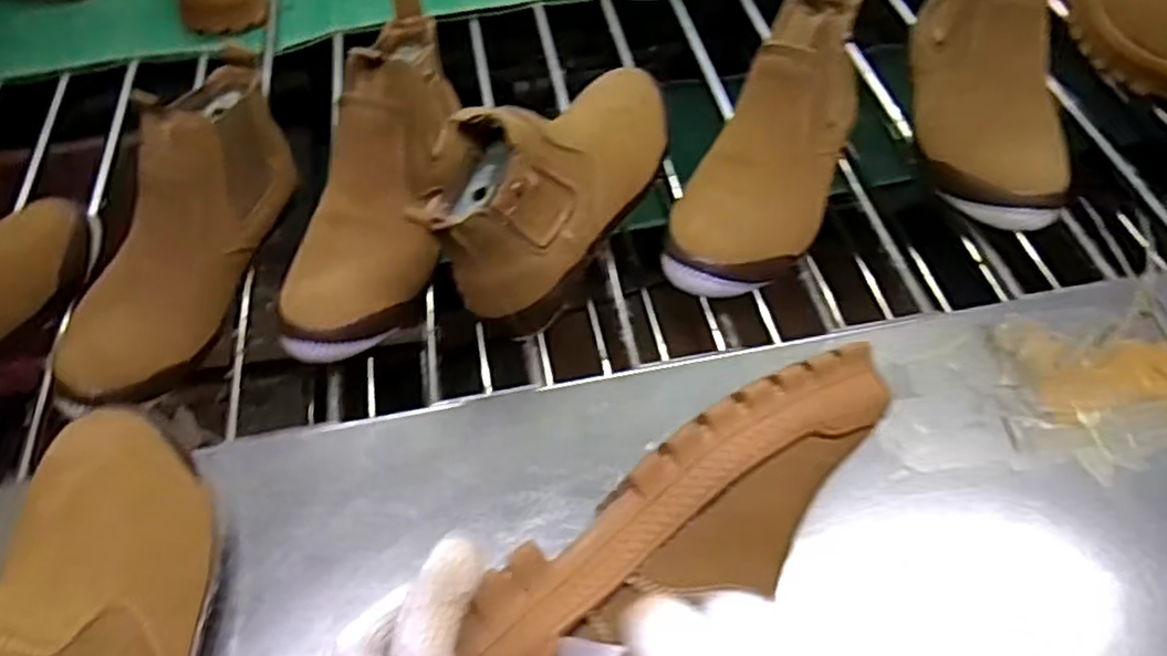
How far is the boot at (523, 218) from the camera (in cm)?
53.7
